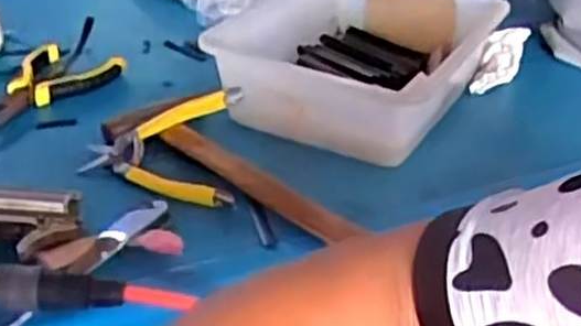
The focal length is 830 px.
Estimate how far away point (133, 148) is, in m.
0.631
